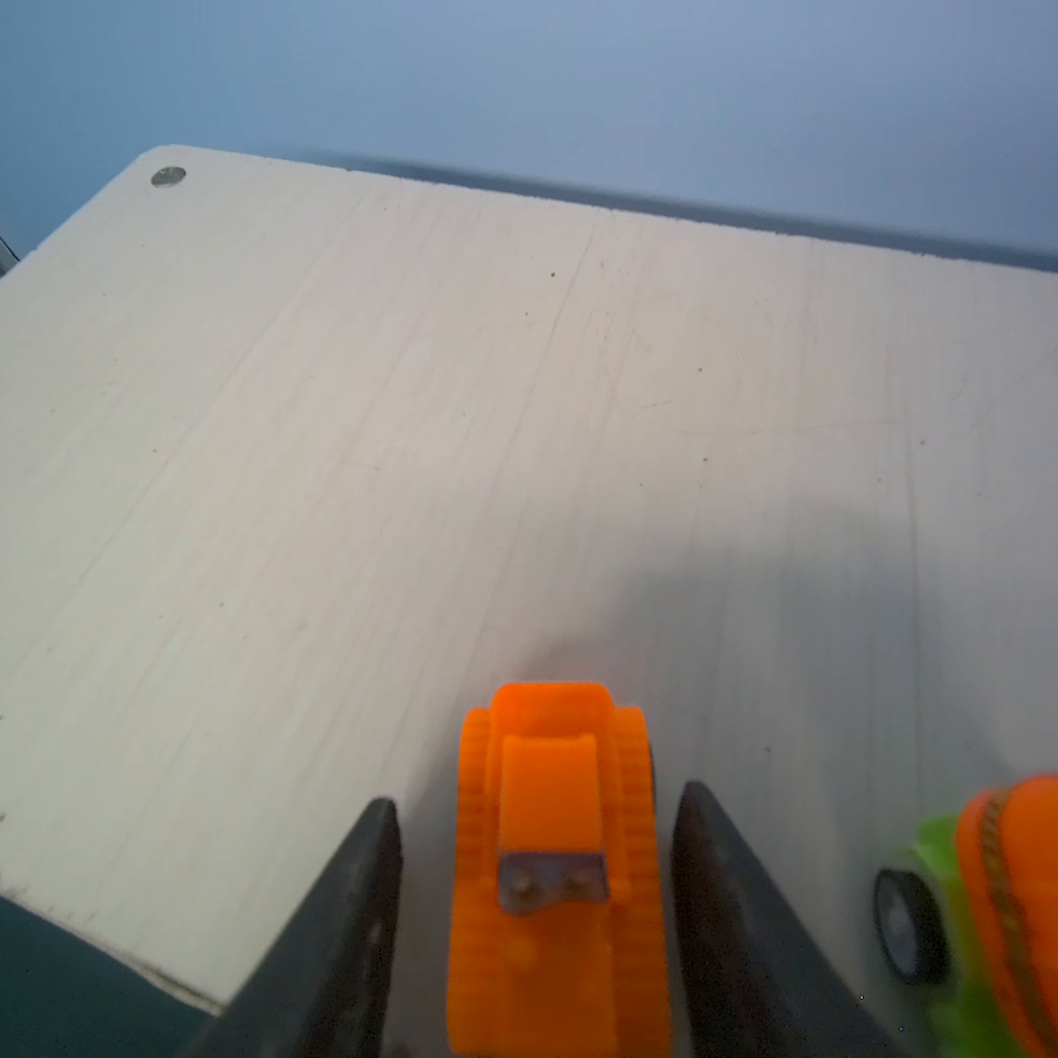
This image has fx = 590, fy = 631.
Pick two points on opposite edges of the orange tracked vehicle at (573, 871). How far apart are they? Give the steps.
Real size ≈ 2.6 cm
Edge pixels: (454, 871), (658, 871)
Size in the image = 658 - 454 = 204 px
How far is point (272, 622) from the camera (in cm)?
11.8
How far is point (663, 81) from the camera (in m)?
0.27
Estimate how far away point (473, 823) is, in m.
0.08
